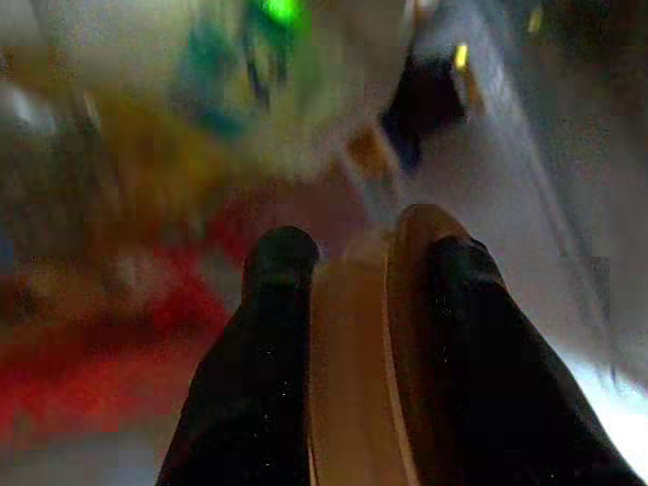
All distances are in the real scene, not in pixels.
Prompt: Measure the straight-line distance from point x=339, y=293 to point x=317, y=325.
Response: Approx. 0.007 meters.

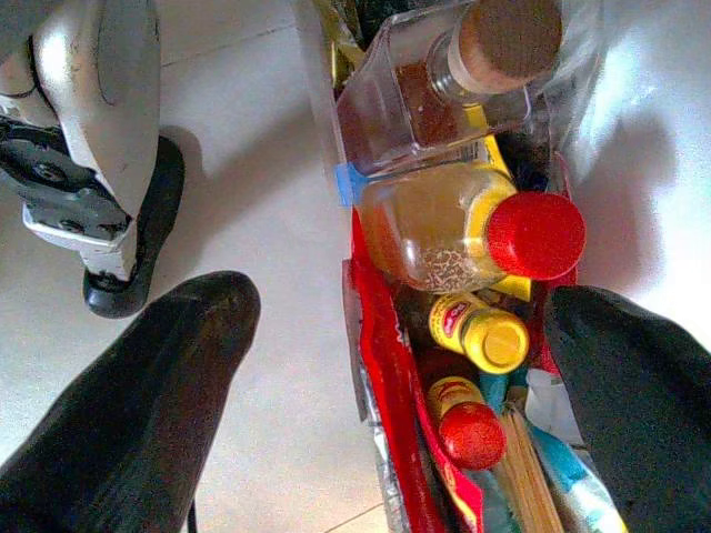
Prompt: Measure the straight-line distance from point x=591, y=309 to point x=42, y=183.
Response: Approx. 0.281 meters.

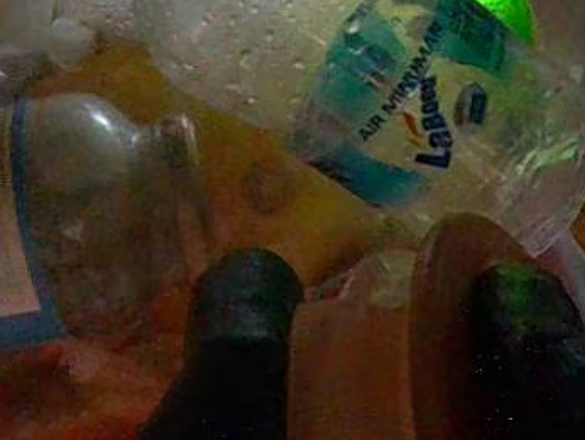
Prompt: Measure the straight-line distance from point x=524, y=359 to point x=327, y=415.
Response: Approx. 0.022 meters.

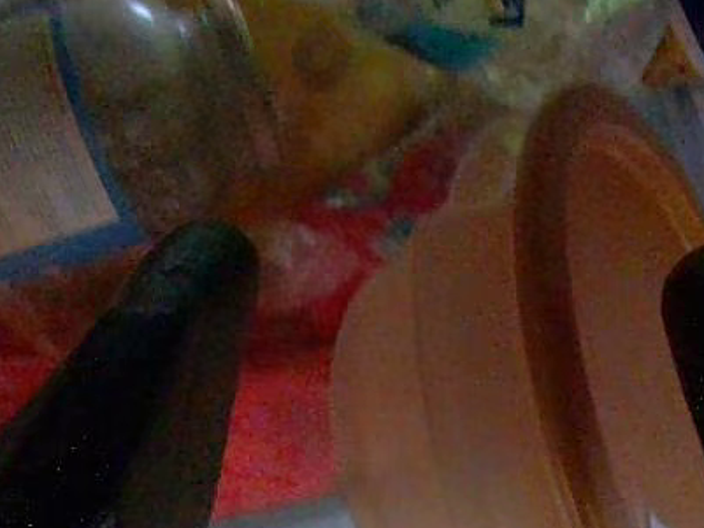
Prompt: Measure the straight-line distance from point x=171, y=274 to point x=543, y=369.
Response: Approx. 0.055 meters.

